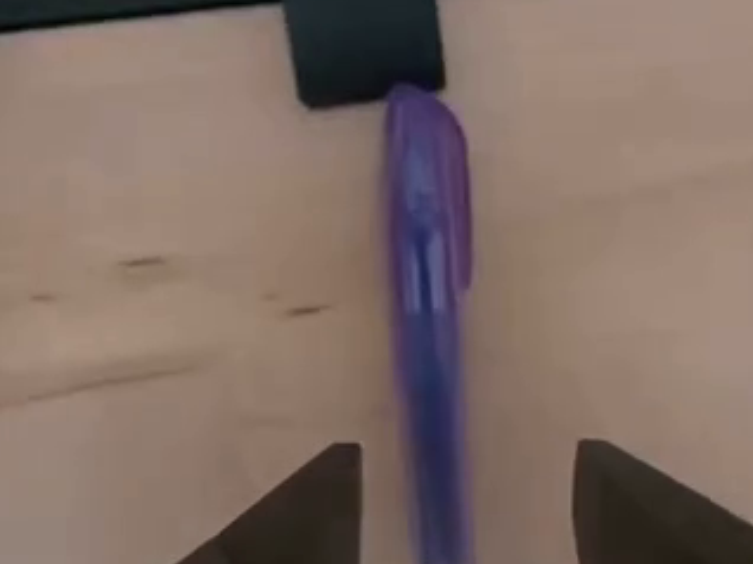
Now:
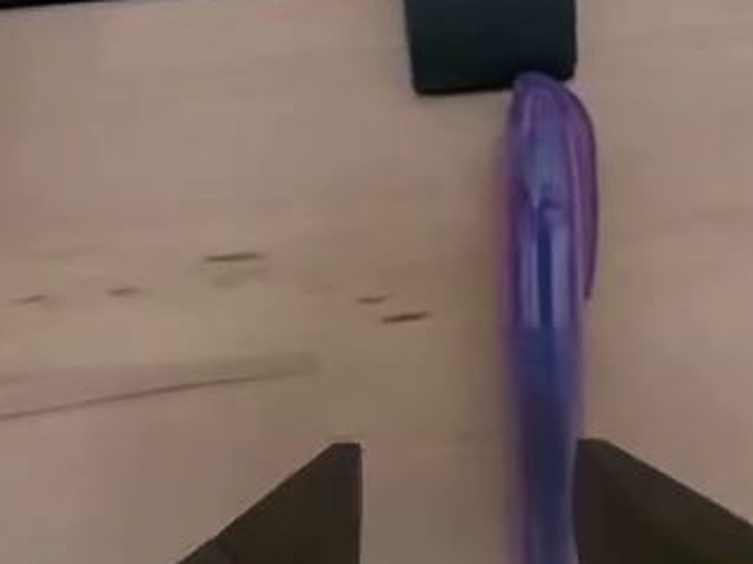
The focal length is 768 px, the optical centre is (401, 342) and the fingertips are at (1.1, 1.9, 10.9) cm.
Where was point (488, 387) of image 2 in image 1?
[385, 371]
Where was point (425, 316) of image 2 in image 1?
[323, 308]
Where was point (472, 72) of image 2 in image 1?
[352, 86]
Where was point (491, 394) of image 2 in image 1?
[388, 377]
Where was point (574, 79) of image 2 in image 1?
[445, 89]
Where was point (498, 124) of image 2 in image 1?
[378, 133]
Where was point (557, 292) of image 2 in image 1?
[435, 290]
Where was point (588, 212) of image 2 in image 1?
[461, 213]
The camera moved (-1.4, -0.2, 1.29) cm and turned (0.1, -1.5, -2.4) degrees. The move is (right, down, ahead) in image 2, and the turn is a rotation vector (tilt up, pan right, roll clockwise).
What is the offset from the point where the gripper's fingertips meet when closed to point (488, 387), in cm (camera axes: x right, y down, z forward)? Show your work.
Same point in image 1: (385, 371)
Lens distortion: small
Without the rotation = (385, 371) rotated by (-0.1, 1.5, 2.4) degrees = (404, 372)
Shift in x = 404 − 488 = -84 px
Pixels from centre = 404 − 401 = 3 px
Depth = (focal length × move right − pixels from centre × move ahead) ÷ shift = (768 × (-1.4) − 3 × 1.29) ÷ (-84) = (-1075.2 − 3.87) ÷ (-84) = -1079.07 ÷ (-84) = 12.8 cm
Right of the camera = (x − centre x) × depth ÷ focal length = (488 − 401) × 12.8 ÷ 768 = 1.5 cm
Down from the camera = (y − centre y) × depth ÷ focal length = (387 − 342) × 12.8 ÷ 768 = 0.8 cm
From the fingertips = (right, down, depth) − fingertips = (1.5, 0.8, 12.8) − (1.1, 1.9, 10.9) = (0.4, -1.1, 1.9) cm
Between the fingers? no
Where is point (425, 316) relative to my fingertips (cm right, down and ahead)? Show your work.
Same point in image 1: (323, 308)
Lens distortion: small
Without the rotation = (323, 308) rotated by (-0.1, 1.5, 2.4) degrees = (345, 307)
Shift in x = 345 − 425 = -80 px
Pixels from centre = 345 − 401 = -56 px
Depth = (focal length × move right − pixels from centre × move ahead) ÷ shift = (768 × (-1.4) − (-56) × 1.29) ÷ (-80) = (-1075.2 − (-72.24)) ÷ (-80) = -1002.96 ÷ (-80) = 12.5 cm
Right of the camera = (x − centre x) × depth ÷ focal length = (425 − 401) × 12.5 ÷ 768 = 0.4 cm
Down from the camera = (y − centre y) × depth ÷ focal length = (316 − 342) × 12.5 ÷ 768 = -0.4 cm
From the fingertips = (right, down, depth) − fingertips = (0.4, -0.4, 12.5) − (1.1, 1.9, 10.9) = (-0.7, -2.3, 1.6) cm
Between the fingers? no
